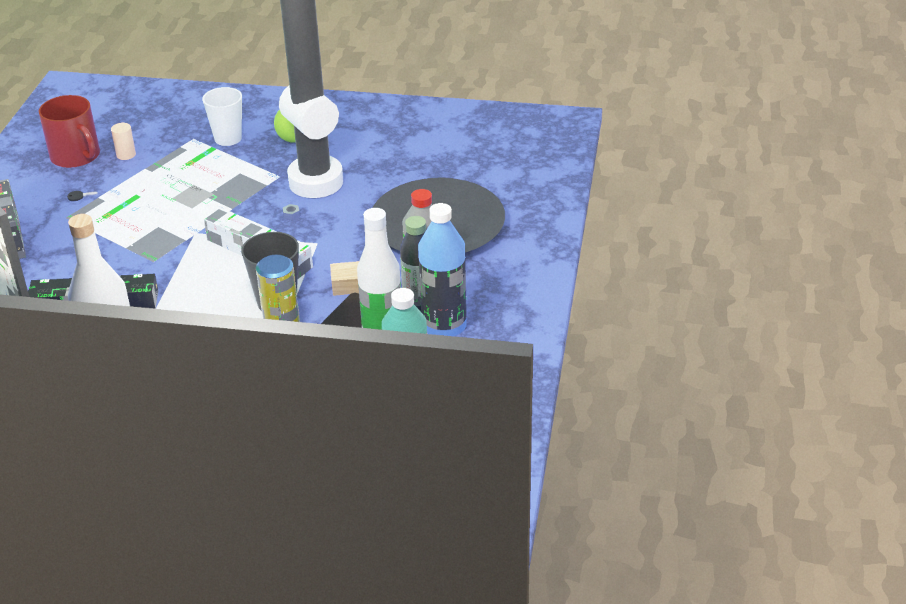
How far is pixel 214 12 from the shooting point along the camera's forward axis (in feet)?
14.473

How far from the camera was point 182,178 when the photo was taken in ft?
7.887

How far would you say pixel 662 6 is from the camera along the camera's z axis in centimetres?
437.9

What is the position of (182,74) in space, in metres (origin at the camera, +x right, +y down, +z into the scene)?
(-0.794, -0.669, 4.110)

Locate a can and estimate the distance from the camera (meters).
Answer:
(277, 288), 1.983 meters

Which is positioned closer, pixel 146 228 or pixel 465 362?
pixel 465 362

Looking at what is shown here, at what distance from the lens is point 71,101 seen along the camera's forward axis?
8.046ft

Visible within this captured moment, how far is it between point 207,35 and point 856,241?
81.36 inches

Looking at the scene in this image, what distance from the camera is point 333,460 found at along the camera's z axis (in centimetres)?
151.9

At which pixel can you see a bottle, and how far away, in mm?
(442, 274), 1986 mm

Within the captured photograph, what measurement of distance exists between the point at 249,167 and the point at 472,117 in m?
0.418

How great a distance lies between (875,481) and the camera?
2784 mm

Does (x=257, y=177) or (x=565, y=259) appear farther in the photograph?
(x=257, y=177)

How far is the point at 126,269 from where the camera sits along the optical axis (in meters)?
2.207

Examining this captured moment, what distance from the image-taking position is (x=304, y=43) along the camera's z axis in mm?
2183

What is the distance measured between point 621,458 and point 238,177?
0.997m

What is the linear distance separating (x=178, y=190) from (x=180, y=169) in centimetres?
6.5

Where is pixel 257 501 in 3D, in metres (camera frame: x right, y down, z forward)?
(-0.222, 0.227, 1.584)

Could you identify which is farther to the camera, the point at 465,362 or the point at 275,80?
the point at 275,80
